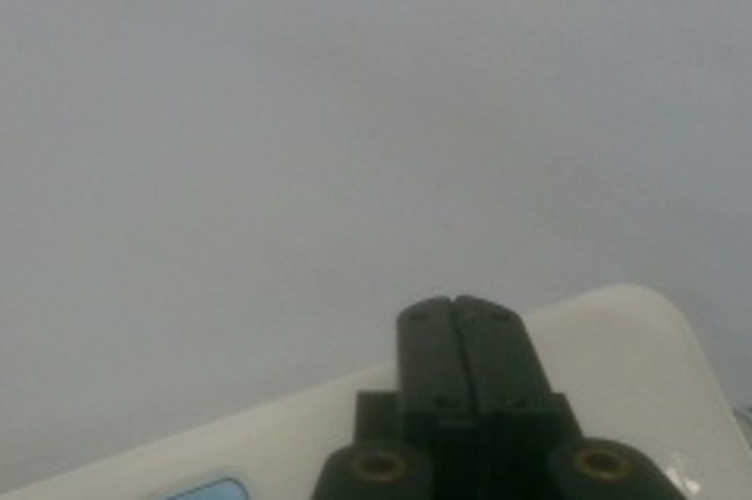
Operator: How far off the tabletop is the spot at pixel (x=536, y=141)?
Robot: Around 0 inches
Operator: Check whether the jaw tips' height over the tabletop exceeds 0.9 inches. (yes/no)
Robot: Yes
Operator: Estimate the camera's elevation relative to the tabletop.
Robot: Around 6 inches
